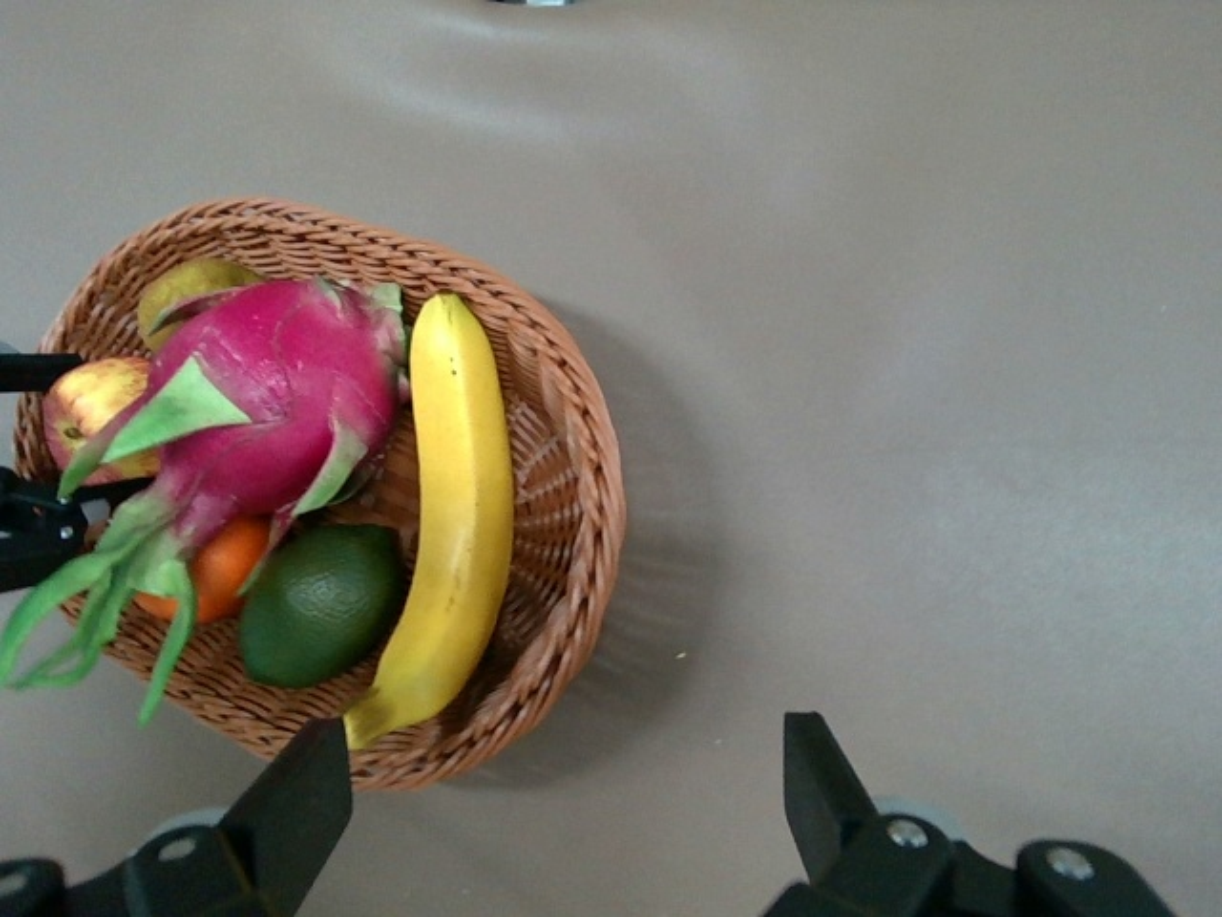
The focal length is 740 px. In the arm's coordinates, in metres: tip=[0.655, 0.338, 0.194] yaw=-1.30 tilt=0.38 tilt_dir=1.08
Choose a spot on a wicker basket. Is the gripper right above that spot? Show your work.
Wicker basket: pixel (256, 725)
Where the gripper would land: (704, 643)
Offset right in the picture ≈ -0.197 m
Offset up in the picture ≈ -0.033 m
Picture right, in the arm's axes = (cos(yaw), sin(yaw)) = (cos(-1.30), sin(-1.30)) = (0.267, -0.964)
Picture up, in the arm's axes = (-sin(yaw), cos(yaw)) = (0.964, 0.267)
Move = offset right × picture right + offset up × picture up = -0.197 × (0.267, -0.964) + (-0.033) × (0.964, 0.267) = (-0.084, 0.181) m
Target = tip + move = (0.655, 0.338) + (-0.084, 0.181) = (0.571, 0.519) m
Distance to move = √((-0.084)² + 0.181²) = 0.200 m
Lined up (within 0.02 m)? 0.200 ≥ 0.02, so no
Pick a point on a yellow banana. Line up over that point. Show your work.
Yellow banana: pixel (440, 640)
Where the gripper would land: (704, 643)
Offset right in the picture ≈ -0.103 m
Offset up in the picture ≈ 0.007 m
Picture right, in the arm's axes = (cos(yaw), sin(yaw)) = (cos(-1.30), sin(-1.30)) = (0.267, -0.964)
Picture up, in the arm's axes = (-sin(yaw), cos(yaw)) = (0.964, 0.267)
Move = offset right × picture right + offset up × picture up = -0.103 × (0.267, -0.964) + 0.007 × (0.964, 0.267) = (-0.021, 0.101) m
Target = tip + move = (0.655, 0.338) + (-0.021, 0.101) = (0.634, 0.439) m
Distance to move = √((-0.021)² + 0.101²) = 0.103 m
Lined up before the move (within 0.02 m)? 0.103 ≥ 0.02, so no
